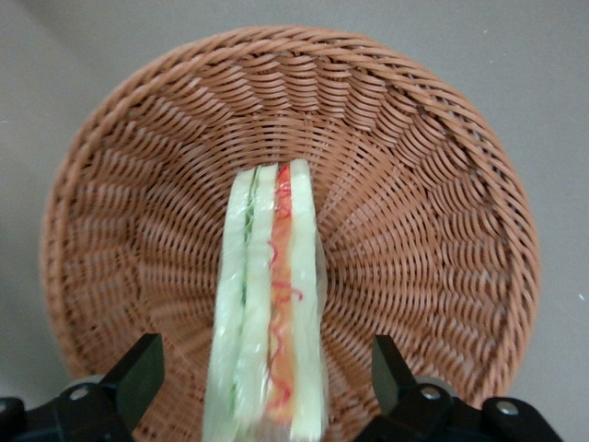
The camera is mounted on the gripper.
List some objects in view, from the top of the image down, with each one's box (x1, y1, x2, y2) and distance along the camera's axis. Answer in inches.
brown wicker basket: [41, 27, 539, 441]; 9.4 in
wrapped sandwich: [203, 160, 328, 442]; 5.9 in

